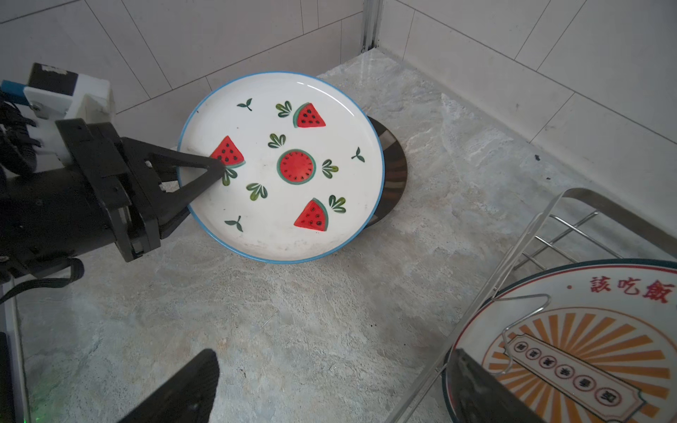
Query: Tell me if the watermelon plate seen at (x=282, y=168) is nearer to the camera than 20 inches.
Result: Yes.
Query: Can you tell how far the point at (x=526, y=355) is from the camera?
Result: Approx. 7.6 inches.
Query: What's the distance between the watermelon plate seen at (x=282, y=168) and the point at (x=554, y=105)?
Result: Approx. 17.1 inches.
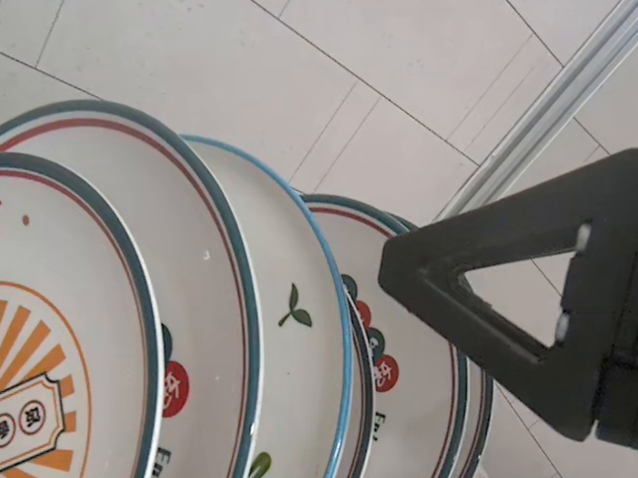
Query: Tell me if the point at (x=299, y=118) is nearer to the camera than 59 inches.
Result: Yes.
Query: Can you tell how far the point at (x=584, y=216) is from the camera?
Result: Approx. 6.8 inches.
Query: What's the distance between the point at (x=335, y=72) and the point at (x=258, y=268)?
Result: Approx. 18.0 inches.
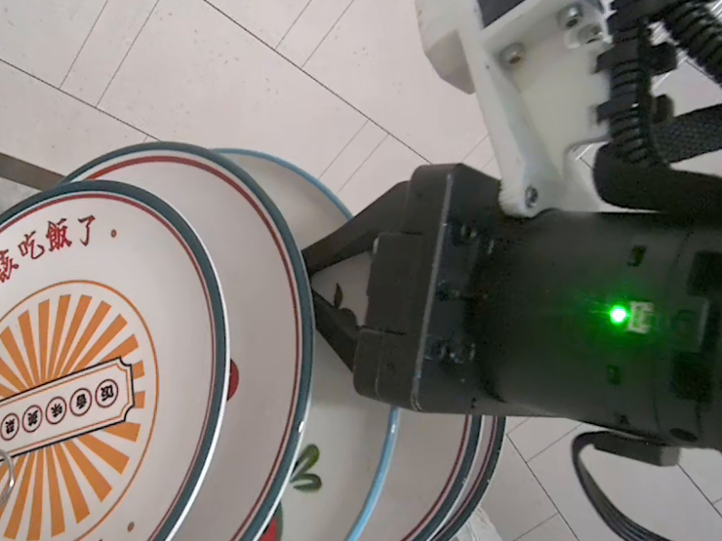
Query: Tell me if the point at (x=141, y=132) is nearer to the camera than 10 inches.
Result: No.
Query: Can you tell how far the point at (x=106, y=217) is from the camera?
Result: Approx. 10.7 inches.
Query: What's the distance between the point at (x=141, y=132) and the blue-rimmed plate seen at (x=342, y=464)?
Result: Approx. 17.4 inches.
